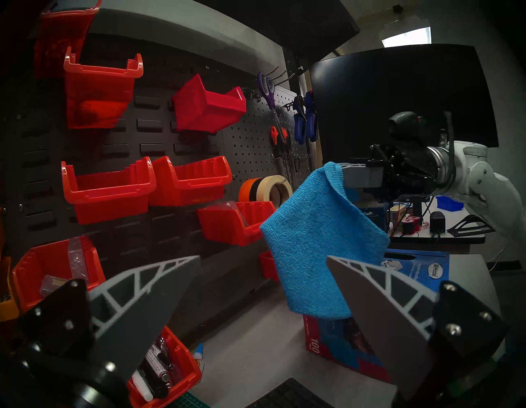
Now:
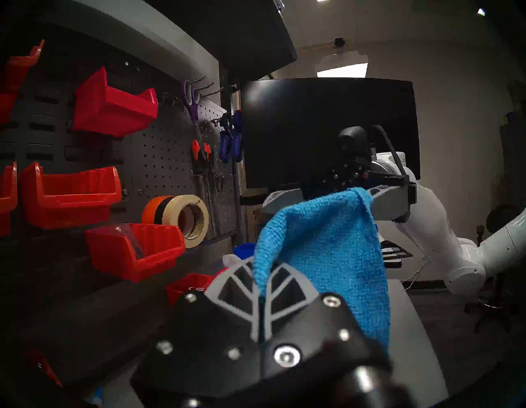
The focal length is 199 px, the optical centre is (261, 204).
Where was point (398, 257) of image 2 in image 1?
[482, 232]
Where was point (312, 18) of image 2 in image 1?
out of view
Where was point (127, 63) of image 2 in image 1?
[207, 67]
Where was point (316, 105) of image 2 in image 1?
[388, 75]
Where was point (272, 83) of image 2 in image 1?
[339, 60]
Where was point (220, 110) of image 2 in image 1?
[291, 94]
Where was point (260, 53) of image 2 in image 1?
[322, 32]
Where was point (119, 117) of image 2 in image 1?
[217, 116]
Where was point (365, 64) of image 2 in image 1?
[428, 28]
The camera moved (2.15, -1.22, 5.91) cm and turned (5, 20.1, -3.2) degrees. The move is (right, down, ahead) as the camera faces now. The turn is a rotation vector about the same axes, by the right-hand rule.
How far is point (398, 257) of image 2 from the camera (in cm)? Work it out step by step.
In image 1: (482, 232)
Lens distortion: too large to triangulate
Depth by eye ≈ 91.0 cm
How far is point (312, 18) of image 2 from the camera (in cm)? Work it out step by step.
In image 1: out of view, so can't triangulate
Depth by eye ≈ 187.4 cm
